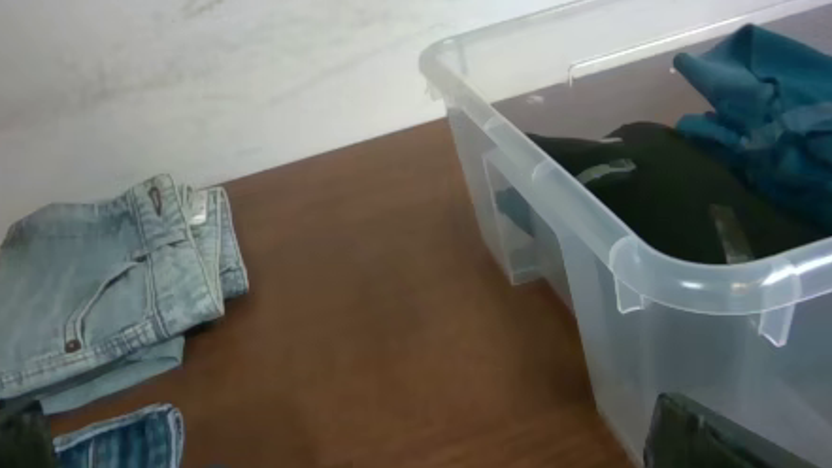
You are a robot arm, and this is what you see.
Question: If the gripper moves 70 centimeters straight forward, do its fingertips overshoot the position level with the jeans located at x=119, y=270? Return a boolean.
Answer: true

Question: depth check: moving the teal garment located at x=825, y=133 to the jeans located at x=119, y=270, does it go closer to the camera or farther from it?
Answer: farther

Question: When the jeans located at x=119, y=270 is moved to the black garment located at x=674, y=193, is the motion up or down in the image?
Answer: up

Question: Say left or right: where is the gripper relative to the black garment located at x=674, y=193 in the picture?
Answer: left

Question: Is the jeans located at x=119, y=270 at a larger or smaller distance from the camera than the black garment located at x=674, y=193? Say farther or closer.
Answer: farther

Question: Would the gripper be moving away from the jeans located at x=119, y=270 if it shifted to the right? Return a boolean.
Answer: true

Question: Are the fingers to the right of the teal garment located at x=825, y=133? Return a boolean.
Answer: false

